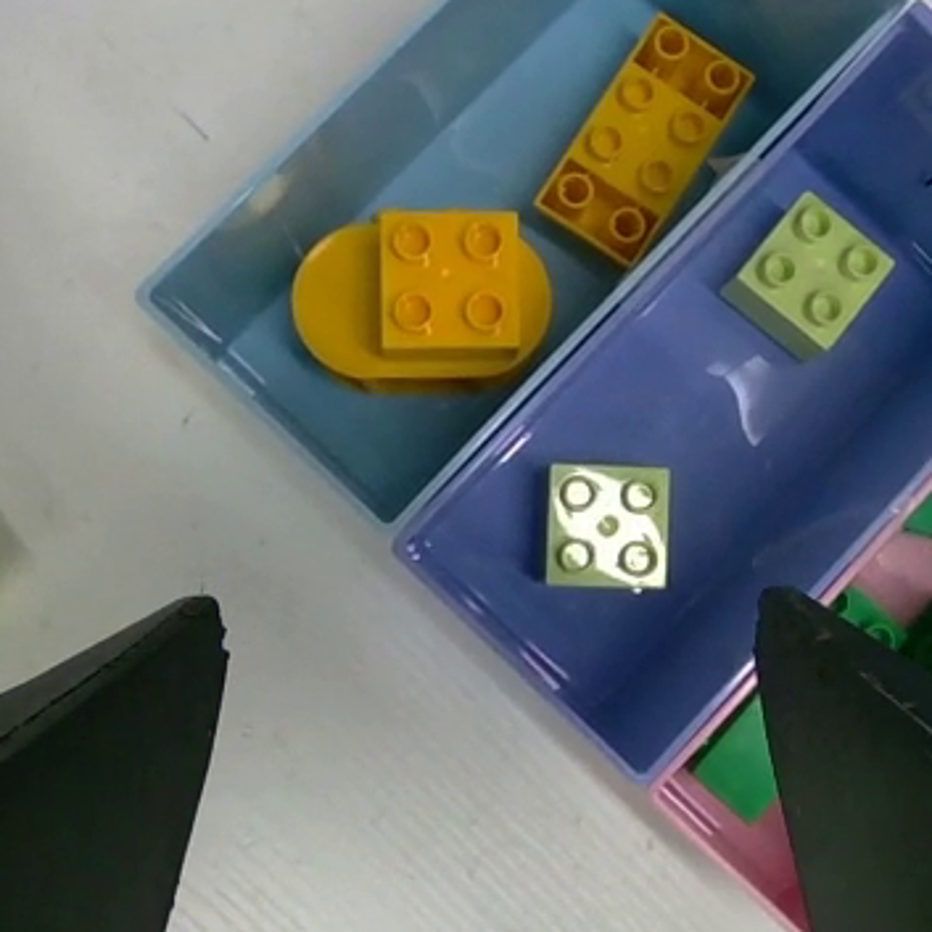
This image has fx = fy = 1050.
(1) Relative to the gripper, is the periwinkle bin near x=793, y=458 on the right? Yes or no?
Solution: yes
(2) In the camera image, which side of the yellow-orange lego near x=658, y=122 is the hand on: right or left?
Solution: left
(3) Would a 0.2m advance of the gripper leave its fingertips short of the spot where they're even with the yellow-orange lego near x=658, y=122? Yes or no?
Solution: no
